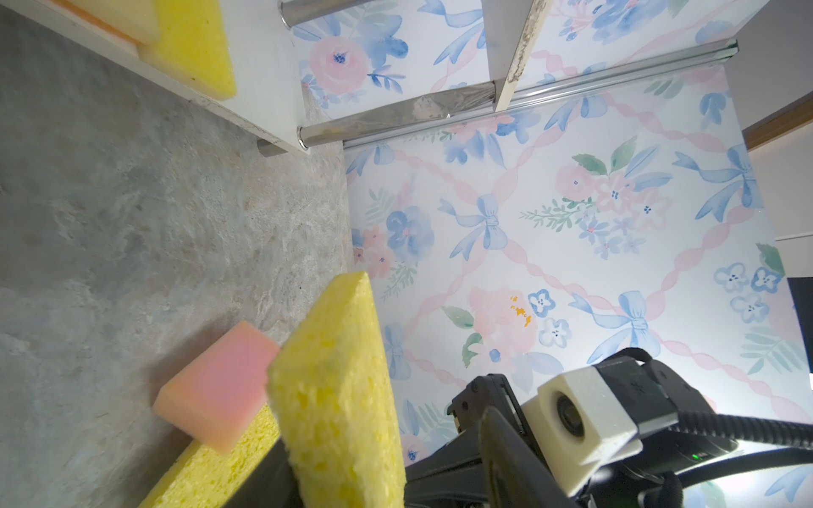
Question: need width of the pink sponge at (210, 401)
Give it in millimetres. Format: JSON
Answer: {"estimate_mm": 70}

